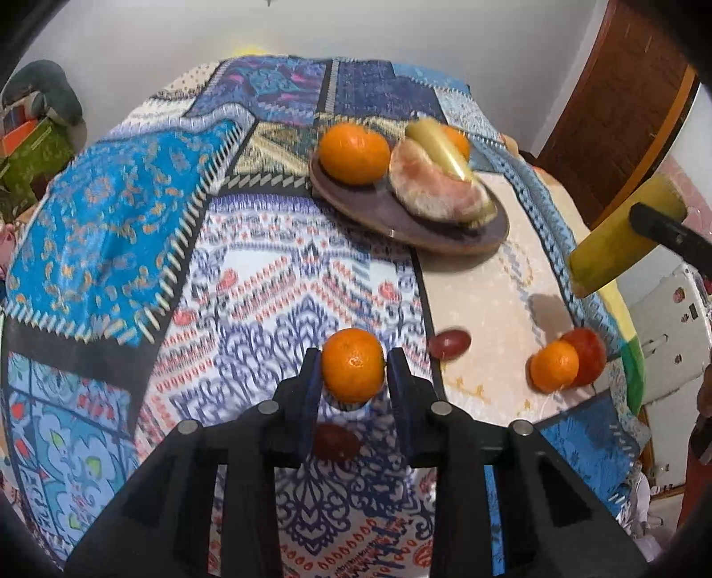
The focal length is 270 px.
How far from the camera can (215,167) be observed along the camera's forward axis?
21.2 cm

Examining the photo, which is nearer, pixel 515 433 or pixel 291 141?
pixel 515 433

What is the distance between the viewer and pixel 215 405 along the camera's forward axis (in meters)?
0.122

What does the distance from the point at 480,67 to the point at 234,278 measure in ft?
5.688

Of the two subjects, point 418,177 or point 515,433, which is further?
point 418,177

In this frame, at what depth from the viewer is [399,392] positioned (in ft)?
0.300

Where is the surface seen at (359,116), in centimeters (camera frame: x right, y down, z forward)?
(0.4, -24.8, 34.4)

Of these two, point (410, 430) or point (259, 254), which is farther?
point (259, 254)

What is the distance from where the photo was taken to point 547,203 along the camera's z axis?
30.3 cm

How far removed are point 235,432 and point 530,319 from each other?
221mm

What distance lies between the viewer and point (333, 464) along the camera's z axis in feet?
0.380

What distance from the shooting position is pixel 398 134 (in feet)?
1.089

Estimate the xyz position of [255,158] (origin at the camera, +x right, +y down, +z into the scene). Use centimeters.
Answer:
(-10.3, -13.0, 24.2)

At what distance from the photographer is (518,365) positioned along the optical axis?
0.542 feet

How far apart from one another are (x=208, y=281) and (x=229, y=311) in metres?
0.030

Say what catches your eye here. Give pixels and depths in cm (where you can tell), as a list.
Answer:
- brown plate (445,236): 20.9 cm
- white appliance (668,338)
- red tomato (588,356)

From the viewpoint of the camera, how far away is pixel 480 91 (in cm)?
122.6

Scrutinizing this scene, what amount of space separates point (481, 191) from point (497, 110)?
184.7 cm
